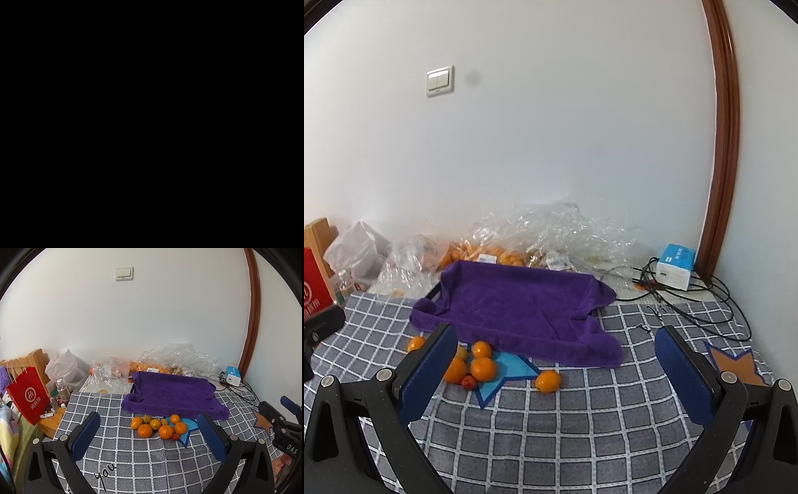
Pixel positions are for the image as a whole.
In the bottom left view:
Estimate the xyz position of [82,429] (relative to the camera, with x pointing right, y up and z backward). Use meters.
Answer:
(-0.051, -0.038, -0.072)

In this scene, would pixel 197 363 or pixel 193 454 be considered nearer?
pixel 193 454

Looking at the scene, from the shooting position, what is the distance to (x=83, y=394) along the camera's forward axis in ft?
1.30

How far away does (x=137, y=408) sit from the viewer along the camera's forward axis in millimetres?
363

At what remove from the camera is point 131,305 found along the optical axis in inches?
19.15

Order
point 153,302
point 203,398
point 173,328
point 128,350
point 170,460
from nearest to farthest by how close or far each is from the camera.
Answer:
point 170,460 → point 203,398 → point 153,302 → point 173,328 → point 128,350

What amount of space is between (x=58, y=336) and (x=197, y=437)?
0.89 m

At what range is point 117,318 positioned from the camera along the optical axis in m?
0.52

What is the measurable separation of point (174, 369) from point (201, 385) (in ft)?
0.53

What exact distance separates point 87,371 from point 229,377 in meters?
0.86

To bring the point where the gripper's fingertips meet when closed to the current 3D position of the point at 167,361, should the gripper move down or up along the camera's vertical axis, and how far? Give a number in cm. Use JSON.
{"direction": "up", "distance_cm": 12.5}

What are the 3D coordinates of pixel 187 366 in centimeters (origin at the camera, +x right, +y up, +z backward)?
(19.3, 6.5, -56.6)

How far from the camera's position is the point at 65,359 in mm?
469

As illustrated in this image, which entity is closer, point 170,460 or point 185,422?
point 170,460

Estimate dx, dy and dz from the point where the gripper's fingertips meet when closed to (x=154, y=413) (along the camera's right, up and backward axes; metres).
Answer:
(0.018, -0.076, -0.231)

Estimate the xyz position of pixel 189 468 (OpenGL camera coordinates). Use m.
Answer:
(0.100, -0.223, -0.216)

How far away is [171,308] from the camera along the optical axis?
1.623 feet

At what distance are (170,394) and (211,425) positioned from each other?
1.221ft

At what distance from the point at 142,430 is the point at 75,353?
62.7 centimetres

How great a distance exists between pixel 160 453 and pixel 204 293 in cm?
71.5

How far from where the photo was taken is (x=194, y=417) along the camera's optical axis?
13.92 inches

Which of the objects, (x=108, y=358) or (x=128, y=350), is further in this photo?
(x=128, y=350)

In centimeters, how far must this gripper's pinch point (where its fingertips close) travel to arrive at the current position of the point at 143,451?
20.1

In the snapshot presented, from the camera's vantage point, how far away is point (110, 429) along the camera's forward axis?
30.9 centimetres

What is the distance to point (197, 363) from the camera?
56.7 centimetres

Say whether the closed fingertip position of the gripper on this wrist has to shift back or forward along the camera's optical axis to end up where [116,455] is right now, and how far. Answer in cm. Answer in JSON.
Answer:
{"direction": "forward", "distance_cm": 11.0}

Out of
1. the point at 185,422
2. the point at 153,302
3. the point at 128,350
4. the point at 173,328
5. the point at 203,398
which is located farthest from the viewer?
the point at 128,350
